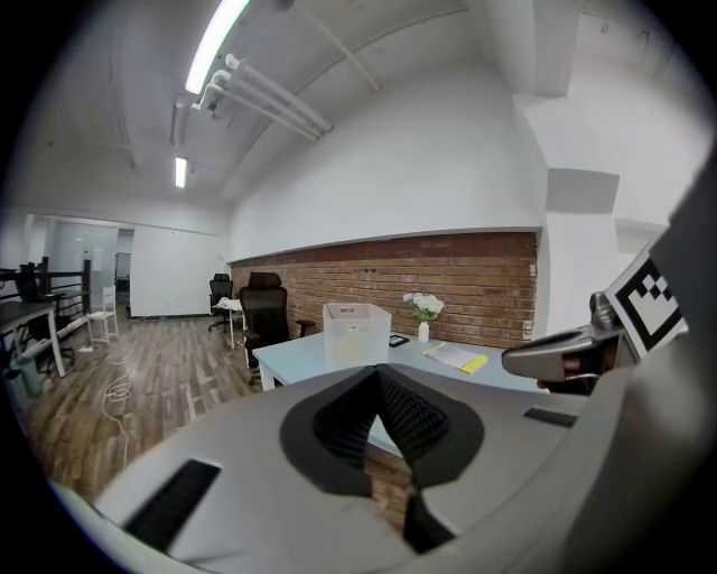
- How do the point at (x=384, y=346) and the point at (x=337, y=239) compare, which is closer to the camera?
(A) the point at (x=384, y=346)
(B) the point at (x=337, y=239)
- A
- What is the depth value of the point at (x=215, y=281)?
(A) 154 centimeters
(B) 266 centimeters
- B
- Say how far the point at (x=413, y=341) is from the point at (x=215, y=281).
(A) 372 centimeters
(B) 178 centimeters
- A
